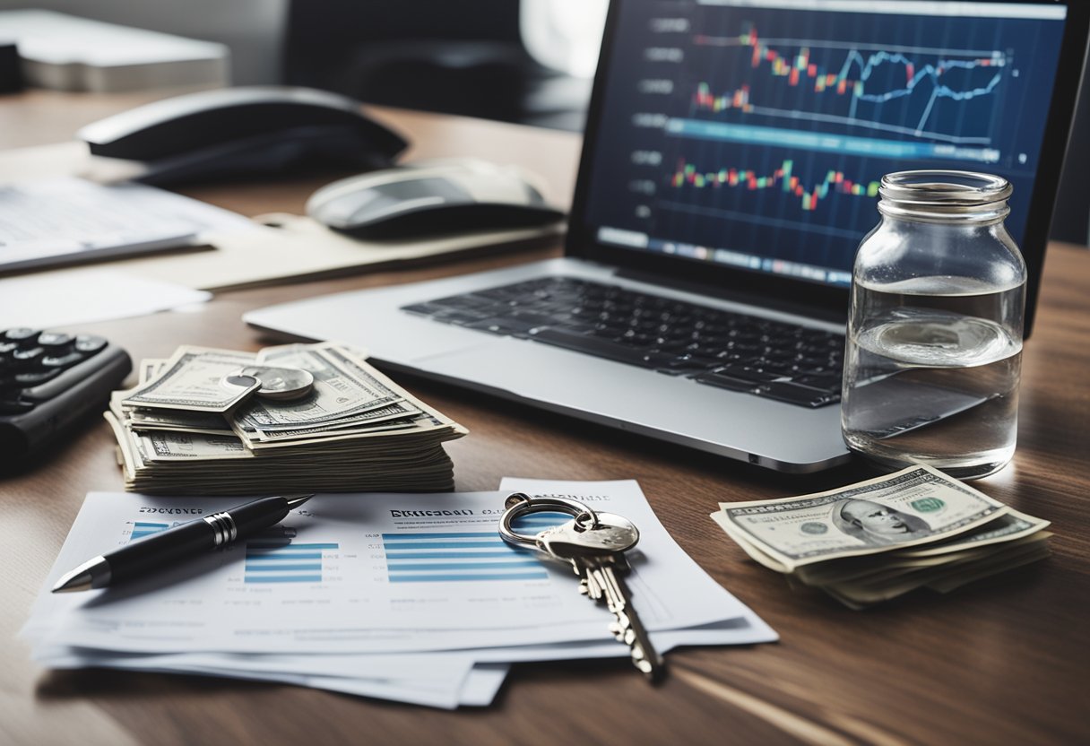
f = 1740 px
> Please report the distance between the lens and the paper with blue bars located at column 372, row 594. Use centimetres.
63.5
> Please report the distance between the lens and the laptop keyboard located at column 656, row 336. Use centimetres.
88.2
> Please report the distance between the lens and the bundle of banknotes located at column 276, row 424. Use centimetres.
71.7
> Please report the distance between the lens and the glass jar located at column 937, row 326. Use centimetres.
74.1
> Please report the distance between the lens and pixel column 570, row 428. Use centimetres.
79.6
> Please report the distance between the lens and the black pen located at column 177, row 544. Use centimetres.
64.6
